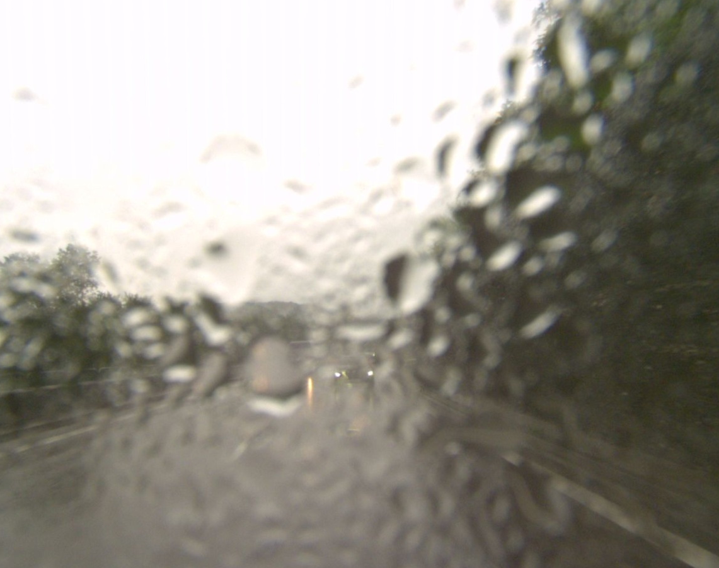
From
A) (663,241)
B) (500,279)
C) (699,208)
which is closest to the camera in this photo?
(699,208)

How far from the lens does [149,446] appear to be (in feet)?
33.4

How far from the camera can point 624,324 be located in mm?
9046

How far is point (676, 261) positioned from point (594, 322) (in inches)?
81.2

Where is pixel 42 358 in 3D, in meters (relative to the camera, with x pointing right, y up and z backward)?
(-13.87, -3.19, -23.19)

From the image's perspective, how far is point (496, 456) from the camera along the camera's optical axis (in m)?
8.87

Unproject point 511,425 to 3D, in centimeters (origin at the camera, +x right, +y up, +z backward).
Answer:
(293, -283, -1154)

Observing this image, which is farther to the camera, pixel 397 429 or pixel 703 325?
pixel 397 429

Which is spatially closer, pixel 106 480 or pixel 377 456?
pixel 106 480

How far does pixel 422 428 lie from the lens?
12.0m

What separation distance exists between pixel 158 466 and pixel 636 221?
8.40 meters

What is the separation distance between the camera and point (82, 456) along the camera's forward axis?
358 inches

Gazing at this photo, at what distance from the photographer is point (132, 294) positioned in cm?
7352

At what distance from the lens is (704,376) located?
6.93 metres

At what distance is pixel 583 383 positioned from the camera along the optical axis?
32.4ft

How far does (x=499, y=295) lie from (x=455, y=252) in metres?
11.4

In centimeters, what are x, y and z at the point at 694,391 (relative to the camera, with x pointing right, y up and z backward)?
(381, -130, -707)

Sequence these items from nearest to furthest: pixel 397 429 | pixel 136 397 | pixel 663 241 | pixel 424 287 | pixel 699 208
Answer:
1. pixel 699 208
2. pixel 663 241
3. pixel 397 429
4. pixel 136 397
5. pixel 424 287

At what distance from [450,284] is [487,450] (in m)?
18.1

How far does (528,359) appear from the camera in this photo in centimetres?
1275

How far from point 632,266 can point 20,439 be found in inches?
452

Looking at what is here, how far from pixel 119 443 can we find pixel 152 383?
36.5 feet
